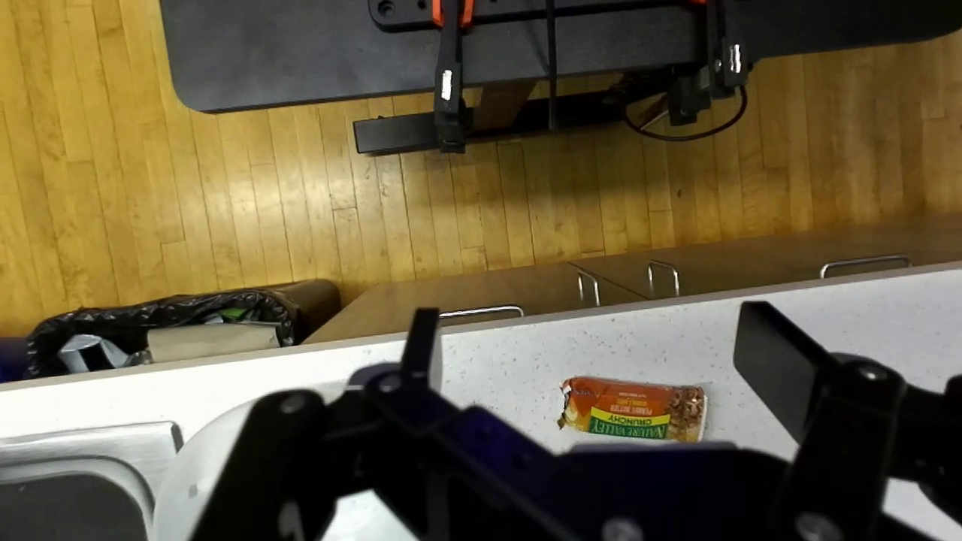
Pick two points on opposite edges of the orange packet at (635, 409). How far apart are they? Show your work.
Physical span: about 12.2 cm
Opposite edges: (564, 403), (705, 415)
Apparent span = sqrt((705 - 564)^2 + (415 - 403)^2) = 142 px
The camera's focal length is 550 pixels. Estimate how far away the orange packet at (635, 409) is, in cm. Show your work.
Distance = focal length * physical span / apparent span = 550 * 12.2 / 142 = 47.3 cm
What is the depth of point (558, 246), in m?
1.339
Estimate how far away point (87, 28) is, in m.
1.221
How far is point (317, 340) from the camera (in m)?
0.655
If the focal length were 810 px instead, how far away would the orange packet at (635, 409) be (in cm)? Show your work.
Distance = focal length * physical span / apparent span = 810 * 12.2 / 142 = 69.6 cm
